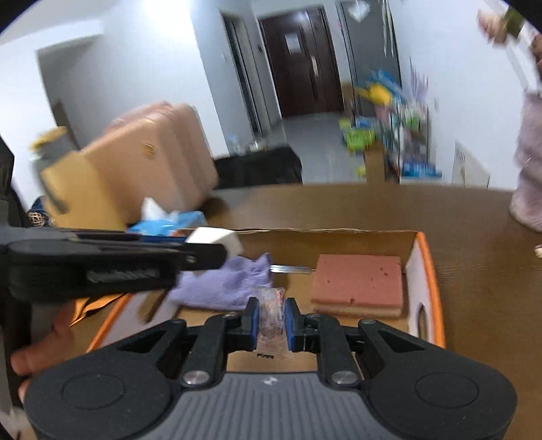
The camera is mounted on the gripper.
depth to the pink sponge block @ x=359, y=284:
25.9 cm
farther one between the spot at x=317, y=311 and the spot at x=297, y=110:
the spot at x=297, y=110
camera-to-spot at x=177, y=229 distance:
35.2 cm
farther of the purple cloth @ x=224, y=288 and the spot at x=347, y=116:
the spot at x=347, y=116
